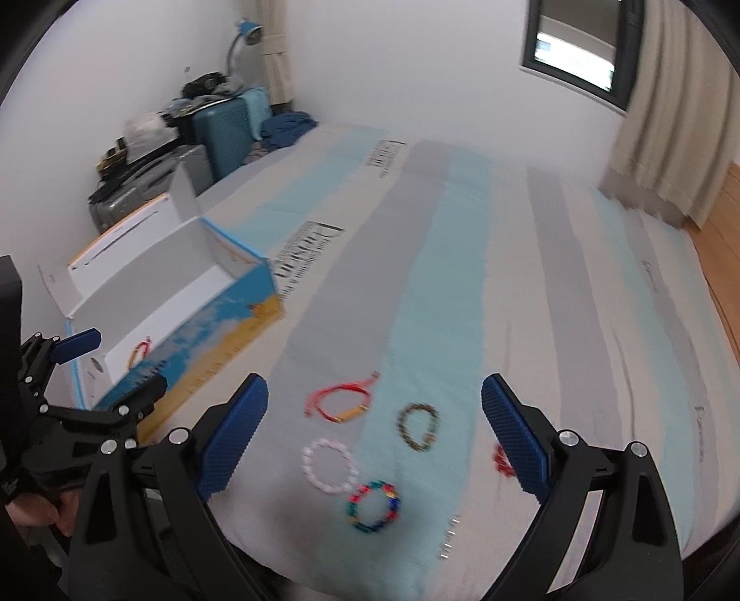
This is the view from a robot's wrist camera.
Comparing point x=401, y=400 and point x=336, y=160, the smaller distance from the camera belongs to point x=401, y=400.
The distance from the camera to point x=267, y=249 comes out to 57.8 cm.
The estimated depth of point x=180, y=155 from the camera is 70.5 cm.
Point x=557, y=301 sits 52.1 cm from the camera.
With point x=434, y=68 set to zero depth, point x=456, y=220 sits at -12.6 cm.
